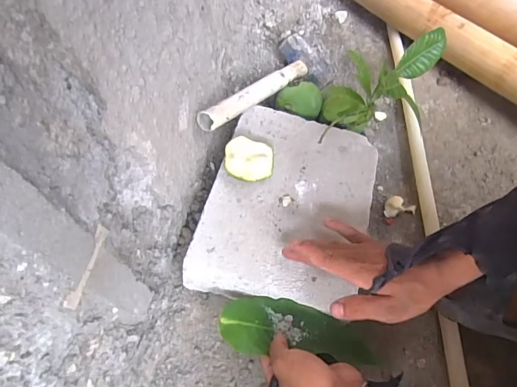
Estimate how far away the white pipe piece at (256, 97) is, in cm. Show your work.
Edges: (198, 126), (307, 66)
Real size: about 17.8 cm
Size in the image = sqrt((307 - 198)^2 + (126 - 66)^2) = 124 px
Focal length: about 410 px
Depth = focal length * real size / size in the image = 410 * 17.8 / 124 = 58.9 cm
